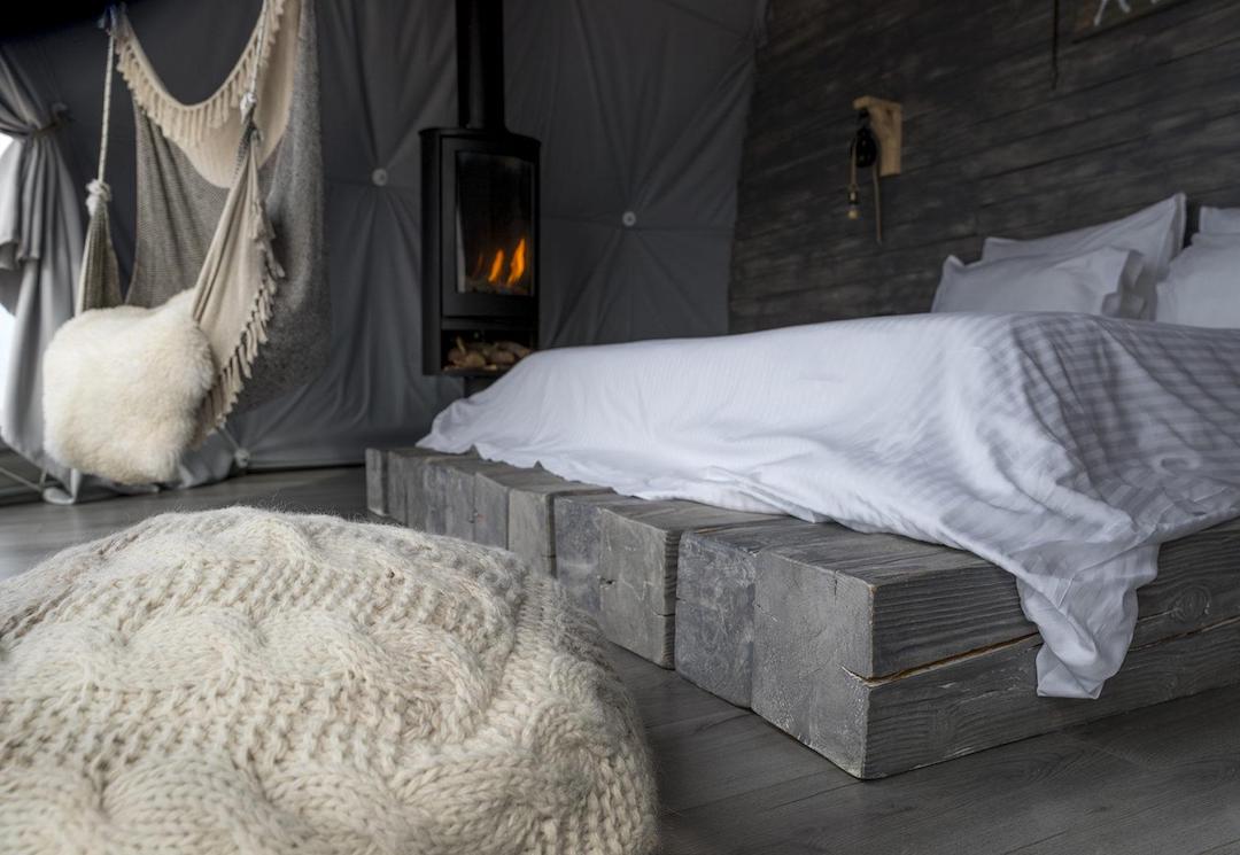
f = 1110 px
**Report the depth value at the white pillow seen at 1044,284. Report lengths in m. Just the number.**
2.61

